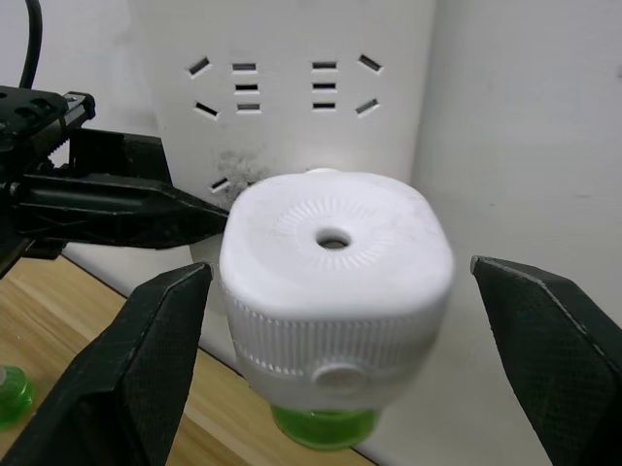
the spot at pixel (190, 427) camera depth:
32.7 centimeters
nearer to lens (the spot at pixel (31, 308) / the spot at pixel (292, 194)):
the spot at pixel (292, 194)
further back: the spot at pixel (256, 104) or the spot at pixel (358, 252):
the spot at pixel (256, 104)
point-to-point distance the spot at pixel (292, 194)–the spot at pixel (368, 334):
4.7 centimeters
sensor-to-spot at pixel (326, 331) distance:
8.0 centimeters
